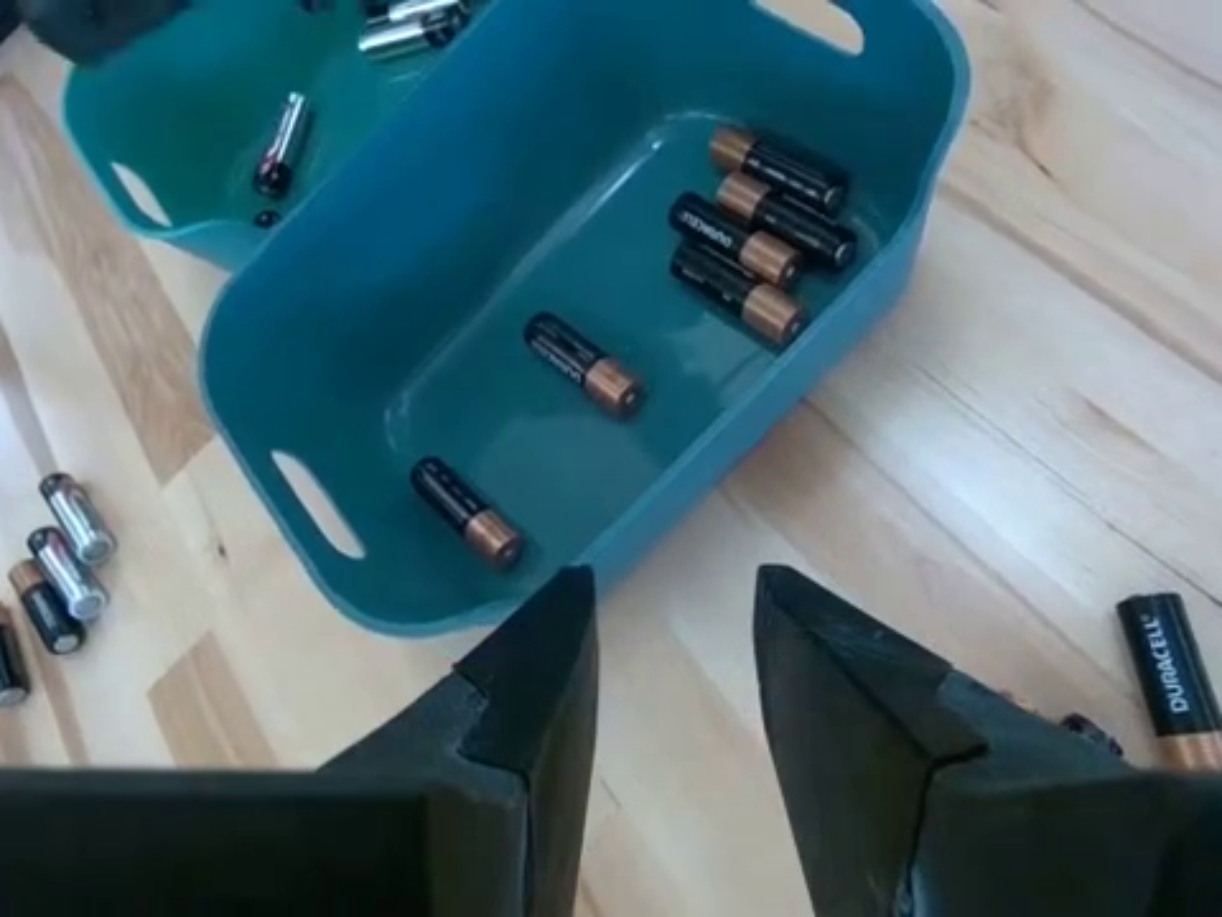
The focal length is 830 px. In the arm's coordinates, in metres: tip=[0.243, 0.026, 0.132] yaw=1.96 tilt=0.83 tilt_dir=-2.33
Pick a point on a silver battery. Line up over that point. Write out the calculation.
Silver battery: at (67, 500)
Spot straight below the gripper: (836, 705)
Offset right in the image ≈ -0.311 m
Offset up in the image ≈ 0.095 m
Image right, in the arm's axes = (cos(yaw), sin(yaw)) = (cos(1.96), sin(1.96)) = (-0.379, 0.925)
Image up, in the arm's axes = (-sin(yaw), cos(yaw)) = (-0.925, -0.379)
Move = offset right × image right + offset up × image up = -0.311 × (-0.379, 0.925) + 0.095 × (-0.925, -0.379) = (0.030, -0.324) m
Target = tip + move = (0.243, 0.026) + (0.030, -0.324) = (0.273, -0.298) m
Length of the move = √(0.030² + (-0.324)²) = 0.325 m
Lined up already (within 0.02 m)? 0.325 ≥ 0.02, so no
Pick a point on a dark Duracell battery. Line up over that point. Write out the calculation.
Dark Duracell battery: at (474, 520)
Spot straight below the gripper: (836, 705)
Offset right in the image ≈ -0.106 m
Offset up in the image ≈ 0.061 m
Image right, in the arm's axes = (cos(yaw), sin(yaw)) = (cos(1.96), sin(1.96)) = (-0.379, 0.925)
Image up, in the arm's axes = (-sin(yaw), cos(yaw)) = (-0.925, -0.379)
Move = offset right × image right + offset up × image up = -0.106 × (-0.379, 0.925) + 0.061 × (-0.925, -0.379) = (-0.016, -0.121) m
Target = tip + move = (0.243, 0.026) + (-0.016, -0.121) = (0.227, -0.095) m
Length of the move = √((-0.016)² + (-0.121)²) = 0.122 m
Lined up already (within 0.02 m)? 0.122 ≥ 0.02, so no
